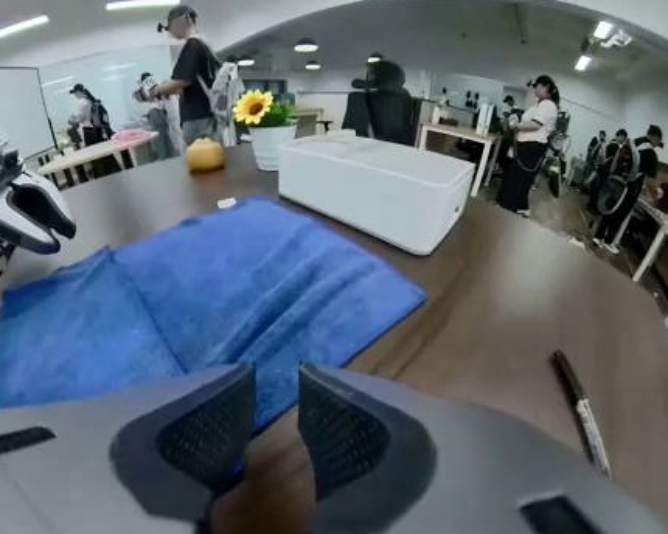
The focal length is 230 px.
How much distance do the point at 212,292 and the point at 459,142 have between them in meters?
4.170

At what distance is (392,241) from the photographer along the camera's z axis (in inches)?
11.14

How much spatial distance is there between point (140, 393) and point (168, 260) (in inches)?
8.10

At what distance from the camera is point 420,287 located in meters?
0.232

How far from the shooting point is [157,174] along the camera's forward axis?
45.5 cm

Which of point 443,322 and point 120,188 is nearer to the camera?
point 443,322

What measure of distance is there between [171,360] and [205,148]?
51.9 cm

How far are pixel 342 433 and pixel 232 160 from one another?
655 mm

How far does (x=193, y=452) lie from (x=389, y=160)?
0.338 metres

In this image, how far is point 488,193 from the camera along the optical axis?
277.2 cm

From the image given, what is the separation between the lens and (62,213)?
15.4cm

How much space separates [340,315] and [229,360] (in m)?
0.092

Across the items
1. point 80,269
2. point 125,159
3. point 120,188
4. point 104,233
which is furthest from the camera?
point 125,159

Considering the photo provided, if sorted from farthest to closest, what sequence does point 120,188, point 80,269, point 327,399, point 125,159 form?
1. point 125,159
2. point 120,188
3. point 80,269
4. point 327,399

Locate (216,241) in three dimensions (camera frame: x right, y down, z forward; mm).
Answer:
(-138, -30, 253)

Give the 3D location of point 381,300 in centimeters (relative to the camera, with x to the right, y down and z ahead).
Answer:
(4.2, 2.9, 21.0)

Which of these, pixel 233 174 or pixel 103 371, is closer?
pixel 103 371

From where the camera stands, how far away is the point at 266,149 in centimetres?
45.5

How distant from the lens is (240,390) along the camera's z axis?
0.089m

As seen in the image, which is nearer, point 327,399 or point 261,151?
point 327,399

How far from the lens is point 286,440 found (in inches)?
4.55

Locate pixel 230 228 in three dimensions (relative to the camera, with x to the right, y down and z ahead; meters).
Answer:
(-0.130, -0.048, 0.276)

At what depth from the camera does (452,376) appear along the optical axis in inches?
6.35
